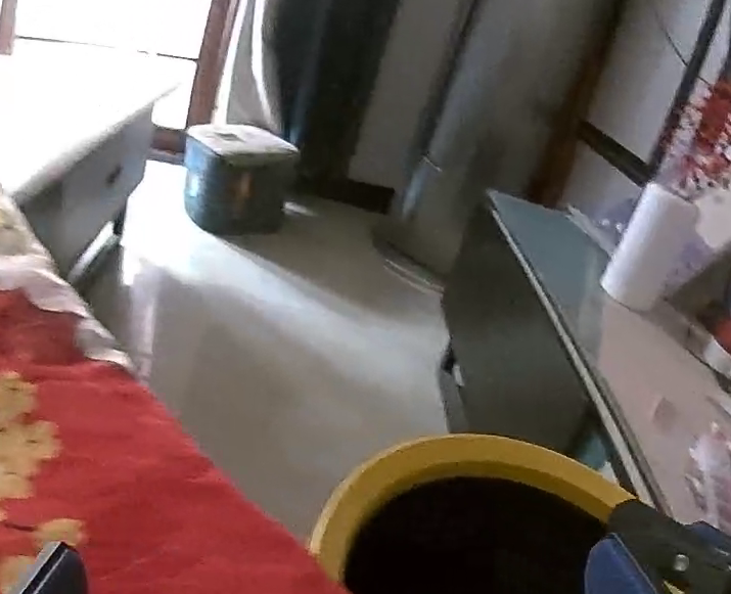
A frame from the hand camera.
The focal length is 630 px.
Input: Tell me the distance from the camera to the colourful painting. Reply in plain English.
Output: I don't see the colourful painting anywhere in the frame.
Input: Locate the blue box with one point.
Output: <238, 181>
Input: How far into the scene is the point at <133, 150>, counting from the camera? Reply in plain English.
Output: Close to 132 cm.
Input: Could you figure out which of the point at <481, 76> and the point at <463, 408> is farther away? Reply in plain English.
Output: The point at <481, 76> is further away.
